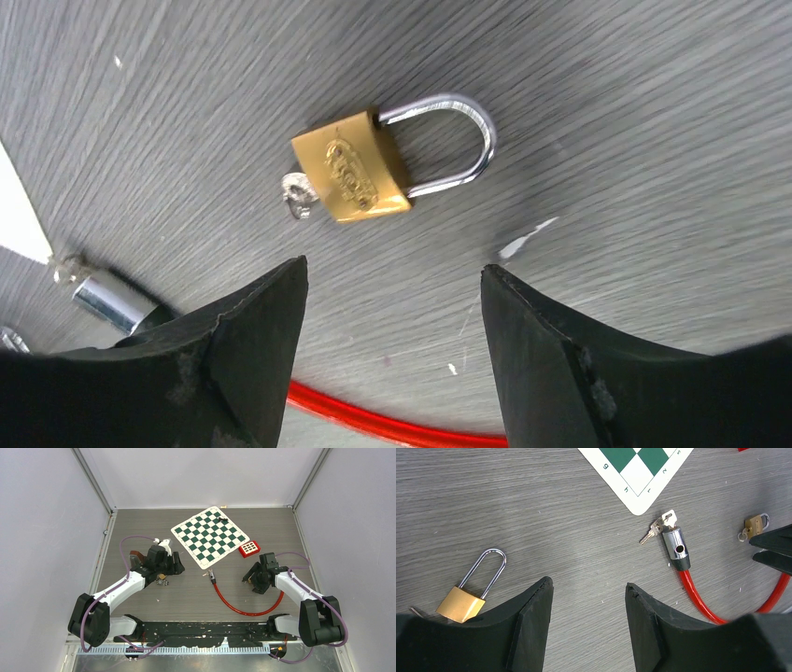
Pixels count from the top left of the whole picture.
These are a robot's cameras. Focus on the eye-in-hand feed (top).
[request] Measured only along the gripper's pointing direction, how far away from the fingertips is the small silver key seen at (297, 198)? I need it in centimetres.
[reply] Along the tool axis, the small silver key seen at (297, 198) sits beyond the tool tip by 3.1 centimetres.
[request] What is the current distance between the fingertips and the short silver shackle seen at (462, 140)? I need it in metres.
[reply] Measured at the fingertips, my distance to the short silver shackle seen at (462, 140) is 0.054 metres.
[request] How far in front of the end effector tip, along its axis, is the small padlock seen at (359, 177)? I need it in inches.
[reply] In the gripper's forward direction, the gap from the tips to the small padlock seen at (359, 177) measures 0.6 inches.
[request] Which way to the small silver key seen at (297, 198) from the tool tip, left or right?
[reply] In the photo, the small silver key seen at (297, 198) is found to the left of the gripper.
